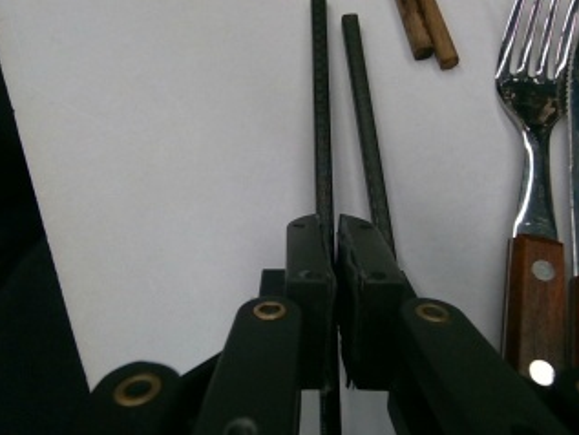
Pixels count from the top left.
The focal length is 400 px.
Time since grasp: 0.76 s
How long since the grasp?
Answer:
0.76 s
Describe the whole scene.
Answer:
A black two-fingered gripper reaches in from the bottom over a white surface, with a thin dark stick between its fingers and another beside it. The ends of two brown wooden sticks are at the top, and a metal fork with a wooden handle lies on the right. Part of another utensil shows at the right edge, and the area beyond the surface on the left is dark.
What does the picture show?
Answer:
A black gripper holds a thin dark stick over a white surface, with another dark stick, two brown wooden sticks and a fork nearby.
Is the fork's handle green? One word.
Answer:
Brown.
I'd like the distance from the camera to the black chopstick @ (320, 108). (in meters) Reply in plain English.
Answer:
I'd say 0.138 m.
